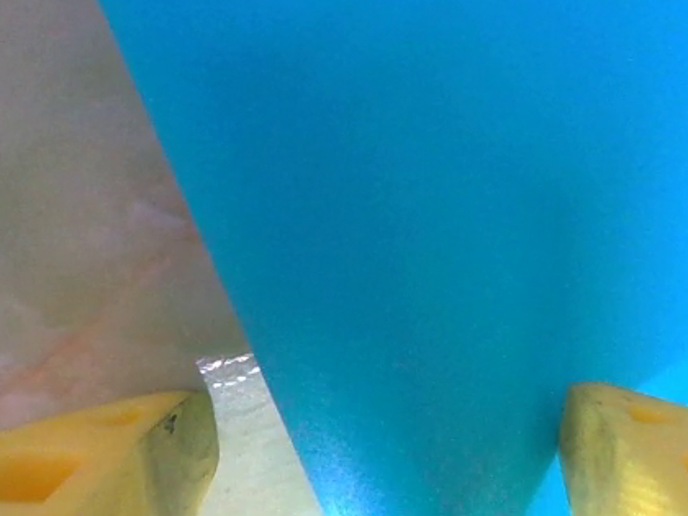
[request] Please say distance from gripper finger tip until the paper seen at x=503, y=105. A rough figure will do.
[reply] roughly 4 cm
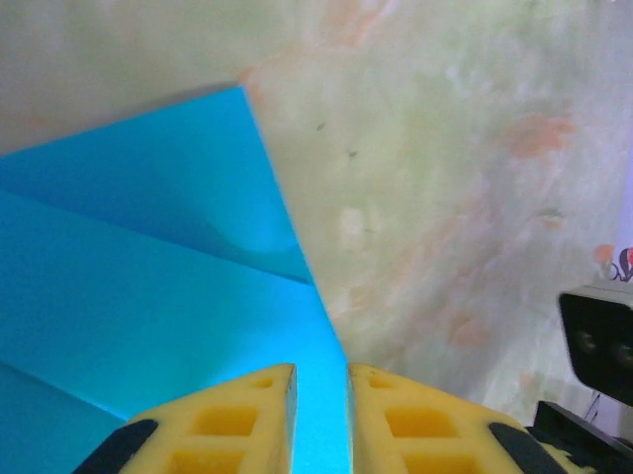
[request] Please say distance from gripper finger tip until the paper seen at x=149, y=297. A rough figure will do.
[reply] roughly 4 cm
